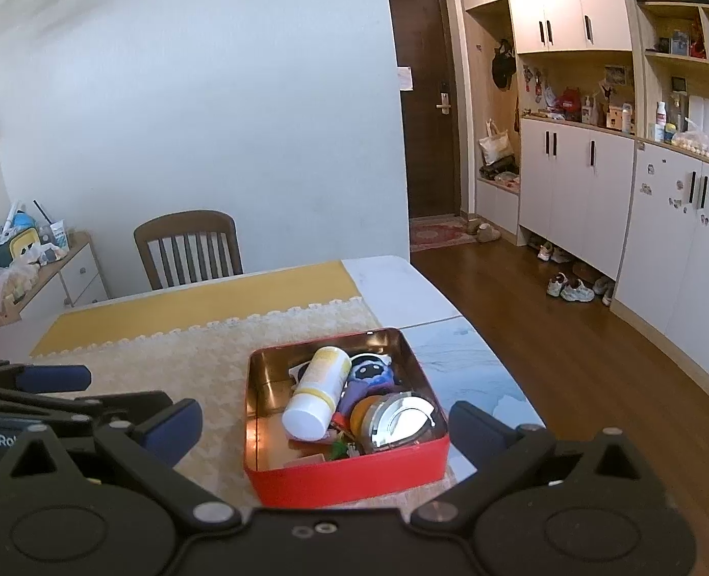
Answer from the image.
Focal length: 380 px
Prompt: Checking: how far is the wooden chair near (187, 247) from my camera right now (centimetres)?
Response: Depth: 131.2 cm.

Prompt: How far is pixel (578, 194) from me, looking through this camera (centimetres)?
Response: It's roughly 190.5 cm from the lens.

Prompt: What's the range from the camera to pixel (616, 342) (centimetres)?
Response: Its depth is about 158.1 cm.

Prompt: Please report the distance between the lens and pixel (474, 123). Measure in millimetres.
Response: Approximately 2813 mm.

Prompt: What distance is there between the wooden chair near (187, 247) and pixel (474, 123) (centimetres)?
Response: Around 250.9 cm, point to point.

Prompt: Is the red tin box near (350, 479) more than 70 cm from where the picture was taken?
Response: no

